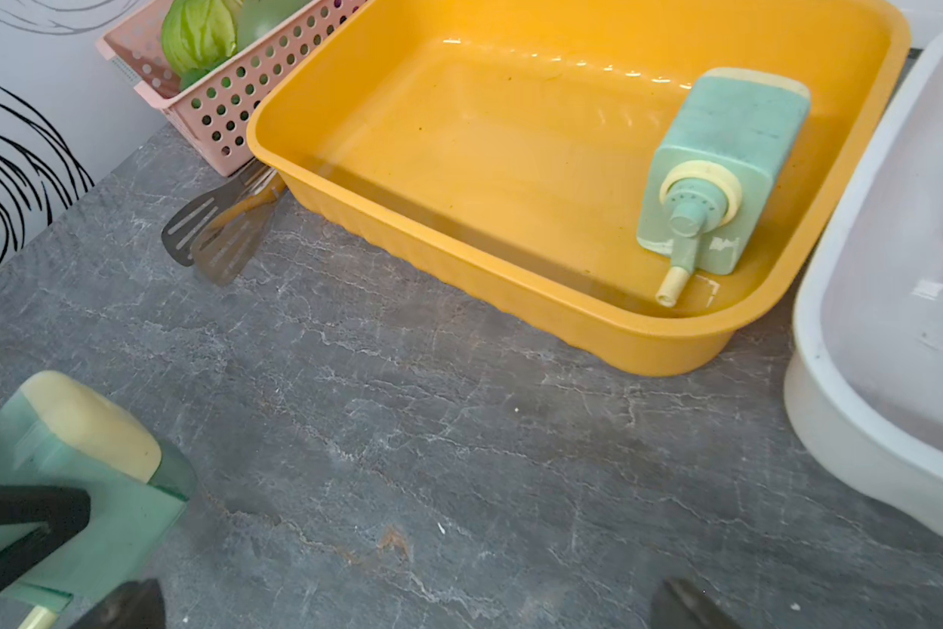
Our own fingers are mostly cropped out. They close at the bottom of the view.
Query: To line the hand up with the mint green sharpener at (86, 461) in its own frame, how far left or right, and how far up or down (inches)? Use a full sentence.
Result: The alignment correction needed for the mint green sharpener at (86, 461) in the gripper's frame is 5.0 inches left and 2.0 inches down.
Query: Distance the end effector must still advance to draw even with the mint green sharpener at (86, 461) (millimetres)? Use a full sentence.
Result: To be level with the mint green sharpener at (86, 461), the gripper must still advance 92 millimetres.
